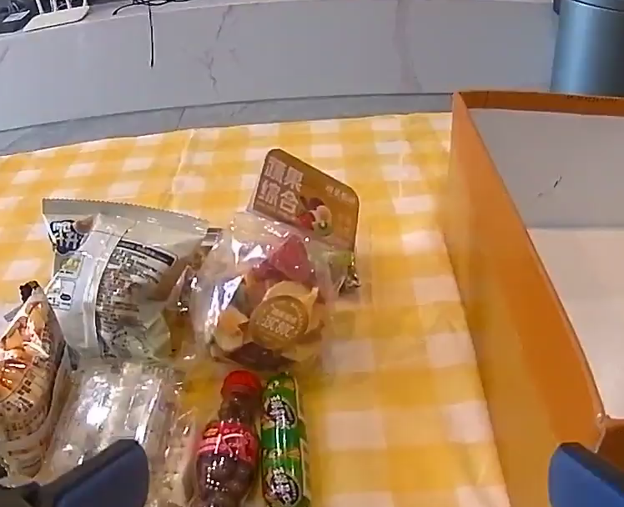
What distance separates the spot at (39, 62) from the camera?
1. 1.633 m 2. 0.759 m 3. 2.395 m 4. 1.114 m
1. 1.633 m
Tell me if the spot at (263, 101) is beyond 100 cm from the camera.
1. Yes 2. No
1. Yes
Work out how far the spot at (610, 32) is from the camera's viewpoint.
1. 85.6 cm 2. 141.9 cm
2. 141.9 cm
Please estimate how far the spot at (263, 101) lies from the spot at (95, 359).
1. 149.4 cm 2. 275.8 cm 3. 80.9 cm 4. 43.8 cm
1. 149.4 cm
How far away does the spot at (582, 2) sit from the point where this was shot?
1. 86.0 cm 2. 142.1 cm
2. 142.1 cm
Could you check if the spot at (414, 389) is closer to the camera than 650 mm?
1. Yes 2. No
1. Yes
